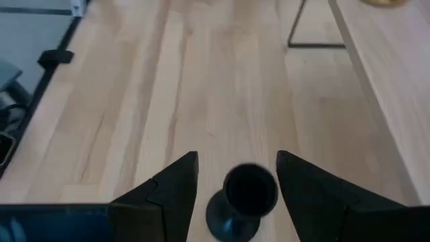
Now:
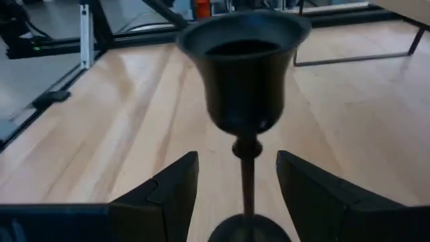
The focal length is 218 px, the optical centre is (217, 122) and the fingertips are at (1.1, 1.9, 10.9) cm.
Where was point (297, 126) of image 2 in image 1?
[278, 118]
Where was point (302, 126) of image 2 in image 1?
[281, 118]
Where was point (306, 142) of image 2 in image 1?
[282, 137]
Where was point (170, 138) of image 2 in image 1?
[176, 122]
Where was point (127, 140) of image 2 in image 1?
[140, 120]
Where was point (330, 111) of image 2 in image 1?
[307, 105]
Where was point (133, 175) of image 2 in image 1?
[150, 159]
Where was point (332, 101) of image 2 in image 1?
[310, 94]
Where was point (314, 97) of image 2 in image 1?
[297, 85]
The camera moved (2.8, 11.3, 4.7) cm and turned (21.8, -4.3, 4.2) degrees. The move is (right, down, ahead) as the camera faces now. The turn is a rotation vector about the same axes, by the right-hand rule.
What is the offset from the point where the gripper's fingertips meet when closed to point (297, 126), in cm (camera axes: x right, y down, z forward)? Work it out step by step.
In image 1: (278, 118)
Lens distortion: small
Corrected for the turn = (278, 118) rotated by (-21.8, 4.3, -4.2) degrees = (304, 200)
Disparity in y = 200 − 126 = 74 px
Pixels from centre = 200 − 122 = 78 px
Depth = (focal length × move down − pixels from centre × move ahead) ÷ disparity = (218 × 11.3 − 78 × 4.7) ÷ 74 = (2463.4 − 366.6) ÷ 74 = 2096.8 ÷ 74 = 28.3 cm
Right of the camera = (x − centre x) × depth ÷ focal length = (297 − 217) × 28.3 ÷ 218 = 10.4 cm
Down from the camera = (y − centre y) × depth ÷ focal length = (126 − 122) × 28.3 ÷ 218 = 0.5 cm
From the fingertips = (right, down, depth) − fingertips = (10.4, 0.5, 28.3) − (1.1, 1.9, 10.9) = (9.3, -1.4, 17.4) cm
Between the fingers? no
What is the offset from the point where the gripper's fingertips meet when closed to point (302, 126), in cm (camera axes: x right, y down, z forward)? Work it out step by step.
In image 1: (281, 118)
Lens distortion: small
Corrected for the turn = (281, 118) rotated by (-21.8, 4.3, -4.2) degrees = (307, 200)
Disparity in y = 200 − 126 = 74 px
Pixels from centre = 200 − 122 = 78 px
Depth = (focal length × move down − pixels from centre × move ahead) ÷ disparity = (218 × 11.3 − 78 × 4.7) ÷ 74 = (2463.4 − 366.6) ÷ 74 = 2096.8 ÷ 74 = 28.3 cm
Right of the camera = (x − centre x) × depth ÷ focal length = (302 − 217) × 28.3 ÷ 218 = 11.0 cm
Down from the camera = (y − centre y) × depth ÷ focal length = (126 − 122) × 28.3 ÷ 218 = 0.5 cm
From the fingertips = (right, down, depth) − fingertips = (11.0, 0.5, 28.3) − (1.1, 1.9, 10.9) = (9.9, -1.4, 17.4) cm
Between the fingers? no
